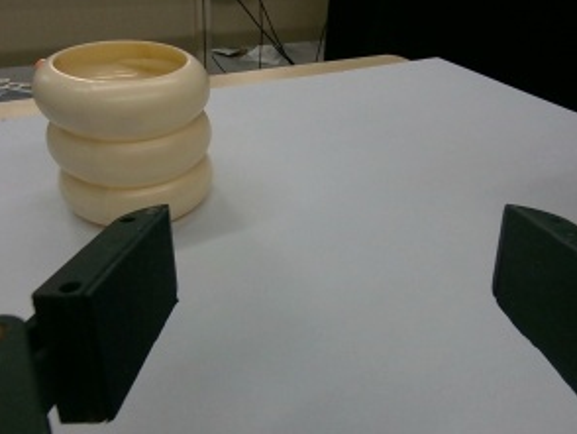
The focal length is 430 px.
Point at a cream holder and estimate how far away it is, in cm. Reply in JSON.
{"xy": [120, 91], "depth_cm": 22.6}
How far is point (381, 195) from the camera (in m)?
0.34
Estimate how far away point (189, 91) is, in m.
0.25
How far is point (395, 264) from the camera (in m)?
0.27
